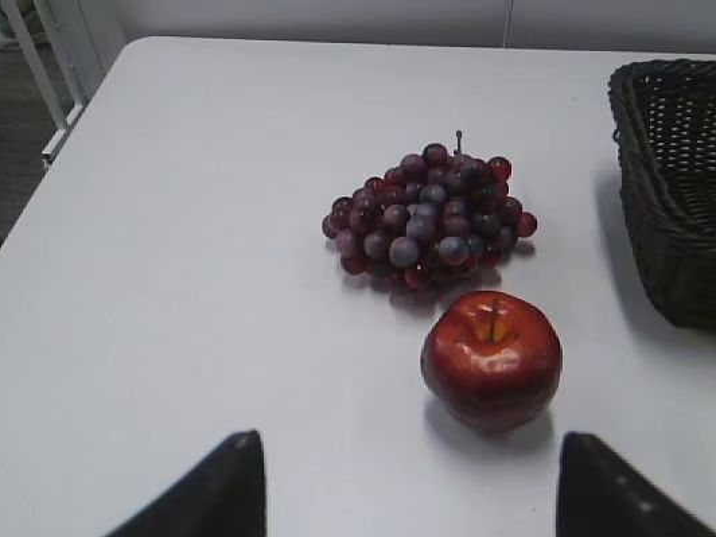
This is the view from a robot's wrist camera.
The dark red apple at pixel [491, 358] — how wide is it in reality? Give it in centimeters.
6.8 centimeters
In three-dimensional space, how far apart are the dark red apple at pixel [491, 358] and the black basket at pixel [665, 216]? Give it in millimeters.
128 millimeters
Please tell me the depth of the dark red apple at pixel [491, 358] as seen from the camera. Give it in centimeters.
31.5 centimeters
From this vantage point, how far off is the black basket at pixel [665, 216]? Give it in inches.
14.0 inches
